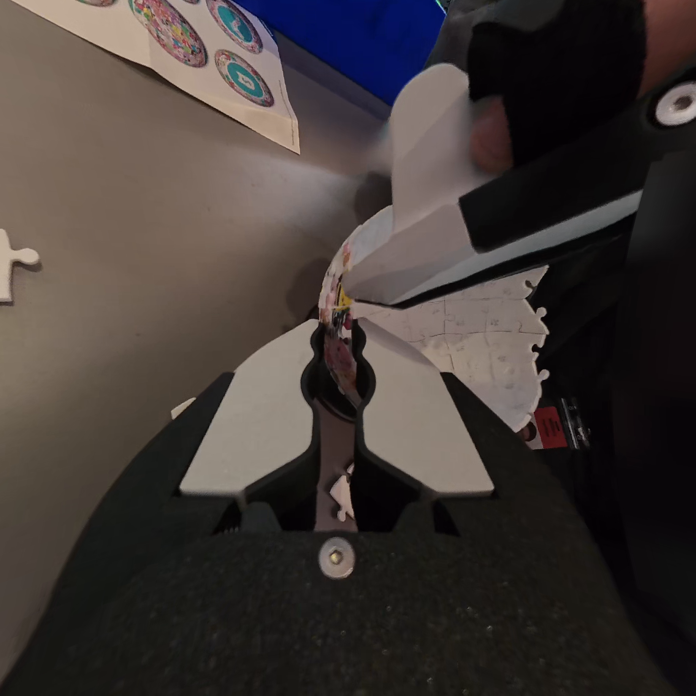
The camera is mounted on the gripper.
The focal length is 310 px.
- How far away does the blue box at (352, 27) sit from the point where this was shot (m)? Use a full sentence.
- The distance from the camera to the blue box at (352, 27) is 0.290 m.
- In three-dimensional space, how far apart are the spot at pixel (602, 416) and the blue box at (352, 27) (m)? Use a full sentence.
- The segment joining the spot at pixel (602, 416) and the blue box at (352, 27) has a length of 0.454 m.
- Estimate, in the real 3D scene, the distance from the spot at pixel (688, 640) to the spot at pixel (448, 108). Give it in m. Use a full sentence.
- The direct distance between the spot at pixel (688, 640) and the spot at pixel (448, 108) works out to 0.389 m.
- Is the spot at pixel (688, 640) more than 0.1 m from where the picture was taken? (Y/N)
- Y.
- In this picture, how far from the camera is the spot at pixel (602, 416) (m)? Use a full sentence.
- The camera sees the spot at pixel (602, 416) at a depth of 0.316 m.
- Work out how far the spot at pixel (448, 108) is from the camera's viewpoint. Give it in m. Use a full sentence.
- In camera coordinates, the spot at pixel (448, 108) has a depth of 0.084 m.
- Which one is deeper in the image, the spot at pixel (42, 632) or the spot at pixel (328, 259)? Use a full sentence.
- Out of the spot at pixel (328, 259) and the spot at pixel (42, 632), the one further from the camera is the spot at pixel (328, 259).
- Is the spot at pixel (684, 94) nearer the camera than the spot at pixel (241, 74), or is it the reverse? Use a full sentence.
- Between the spot at pixel (684, 94) and the spot at pixel (241, 74), the one more in the foreground is the spot at pixel (684, 94).
